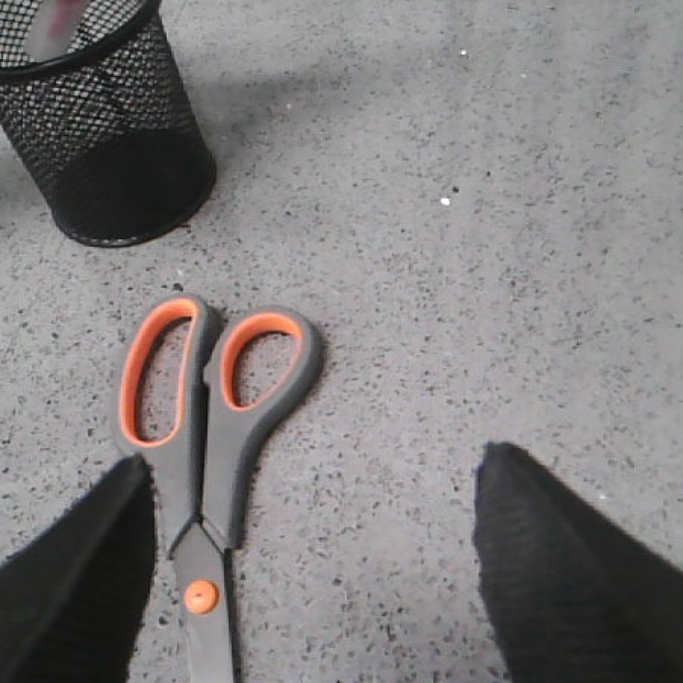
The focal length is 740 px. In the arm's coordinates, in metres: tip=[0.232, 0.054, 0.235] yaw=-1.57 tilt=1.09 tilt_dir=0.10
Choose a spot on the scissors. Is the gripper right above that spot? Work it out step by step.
Scissors: at (205, 412)
Going straight down, the gripper lands: below the image
Error right in the image ≈ -0.065 m
Error up in the image ≈ 0.097 m
Image right, in the arm's axes = (cos(yaw), sin(yaw)) = (cos(-1.57), sin(-1.57)) = (0.001, -1.000)
Image up, in the arm's axes = (-sin(yaw), cos(yaw)) = (1.000, 0.001)
Move = error right × image right + error up × image up = -0.065 × (0.001, -1.000) + 0.097 × (1.000, 0.001) = (0.097, 0.065) m
Goal = tip + move = (0.232, 0.054) + (0.097, 0.065) = (0.329, 0.119) m
Distance to move = √(0.097² + 0.065²) = 0.117 m
Lined up (within 0.02 m)? 0.117 ≥ 0.02, so no
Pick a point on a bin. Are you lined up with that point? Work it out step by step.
Bin: at (90, 108)
Going straight down, the gripper lands: below the image
Error right in the image ≈ -0.095 m
Error up in the image ≈ 0.199 m
Image right, in the arm's axes = (cos(yaw), sin(yaw)) = (cos(-1.57), sin(-1.57)) = (0.001, -1.000)
Image up, in the arm's axes = (-sin(yaw), cos(yaw)) = (1.000, 0.001)
Move = error right × image right + error up × image up = -0.095 × (0.001, -1.000) + 0.199 × (1.000, 0.001) = (0.199, 0.095) m
Goal = tip + move = (0.232, 0.054) + (0.199, 0.095) = (0.431, 0.149) m
Distance to move = √(0.199² + 0.095²) = 0.221 m
Lined up (within 0.02 m)? 0.221 ≥ 0.02, so no
